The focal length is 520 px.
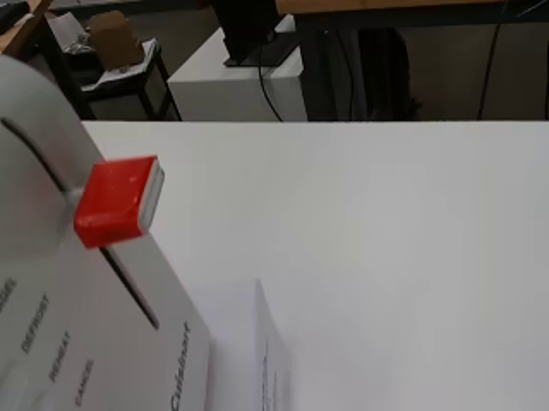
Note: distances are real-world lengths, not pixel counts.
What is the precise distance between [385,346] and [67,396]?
20.9 cm

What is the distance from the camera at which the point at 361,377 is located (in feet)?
0.986

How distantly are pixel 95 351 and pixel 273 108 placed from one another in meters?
1.203

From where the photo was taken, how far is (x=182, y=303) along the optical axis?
0.244 m

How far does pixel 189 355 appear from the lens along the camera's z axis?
23.9 cm

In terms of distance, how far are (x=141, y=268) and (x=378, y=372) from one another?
16.2cm

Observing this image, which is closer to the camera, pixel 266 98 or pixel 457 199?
pixel 457 199

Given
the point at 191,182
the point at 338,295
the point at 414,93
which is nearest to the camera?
the point at 338,295

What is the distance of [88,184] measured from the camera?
0.170 metres

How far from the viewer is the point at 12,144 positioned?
0.148 metres

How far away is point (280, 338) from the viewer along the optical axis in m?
0.324

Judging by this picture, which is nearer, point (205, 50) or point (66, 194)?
point (66, 194)

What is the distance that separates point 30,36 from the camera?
4.719 ft

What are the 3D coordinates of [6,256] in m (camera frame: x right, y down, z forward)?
(-0.069, 0.013, 0.134)

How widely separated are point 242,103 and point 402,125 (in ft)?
3.043

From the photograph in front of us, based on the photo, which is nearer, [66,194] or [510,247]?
[66,194]

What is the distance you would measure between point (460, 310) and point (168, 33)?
3335 mm

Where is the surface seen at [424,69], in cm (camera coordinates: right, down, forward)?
(65.2, -60.4, 231.5)

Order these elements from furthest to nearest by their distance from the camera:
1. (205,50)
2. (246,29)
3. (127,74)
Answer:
(127,74), (205,50), (246,29)

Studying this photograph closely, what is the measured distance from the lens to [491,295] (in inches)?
12.73

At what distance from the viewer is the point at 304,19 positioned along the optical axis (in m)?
1.102

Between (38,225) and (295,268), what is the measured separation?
9.65 inches

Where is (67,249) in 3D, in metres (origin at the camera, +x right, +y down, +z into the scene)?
(-0.064, 0.013, 0.161)
